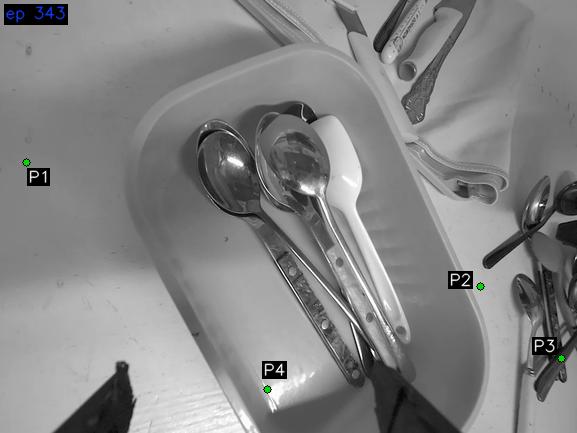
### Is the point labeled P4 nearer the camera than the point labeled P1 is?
No.

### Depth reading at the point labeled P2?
321 millimetres.

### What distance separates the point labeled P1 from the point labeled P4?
207 millimetres.

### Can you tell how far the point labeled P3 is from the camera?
346 millimetres.

